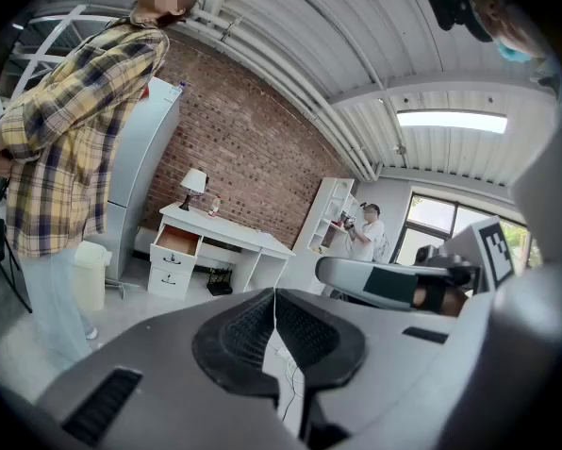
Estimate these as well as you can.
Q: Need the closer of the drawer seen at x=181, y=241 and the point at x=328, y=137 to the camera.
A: It's the drawer seen at x=181, y=241.
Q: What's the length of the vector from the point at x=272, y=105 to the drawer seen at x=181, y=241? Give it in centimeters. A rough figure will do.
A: Roughly 189 centimeters.
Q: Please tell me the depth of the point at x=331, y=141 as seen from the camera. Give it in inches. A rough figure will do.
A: Estimated at 84 inches.
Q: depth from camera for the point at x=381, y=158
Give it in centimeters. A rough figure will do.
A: I'd say 244 centimeters.
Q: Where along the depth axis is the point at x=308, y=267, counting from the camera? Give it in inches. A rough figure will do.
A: Depth: 80 inches.
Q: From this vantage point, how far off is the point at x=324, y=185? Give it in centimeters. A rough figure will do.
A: Close to 224 centimeters.
